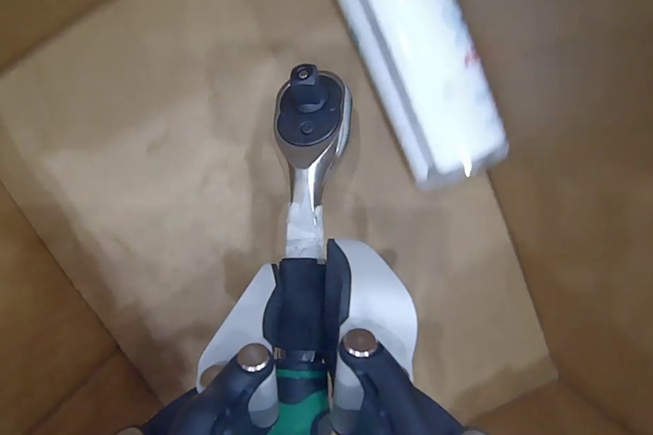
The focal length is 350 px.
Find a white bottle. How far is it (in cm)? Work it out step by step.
Pixel: (420, 67)
Opposite edges: (354, 41), (458, 0)
Size in the image = √((458 − 354)² + (41 − 0)²) = 112 px
Real size ≈ 4.4 cm
Depth = focal length × real size ÷ size in the image = 350 × 4.4 ÷ 112 = 13.8 cm
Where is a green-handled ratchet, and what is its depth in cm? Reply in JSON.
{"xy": [311, 116], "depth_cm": 12.6}
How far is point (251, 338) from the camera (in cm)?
9.6
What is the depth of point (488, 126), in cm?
14.3
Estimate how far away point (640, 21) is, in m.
0.08
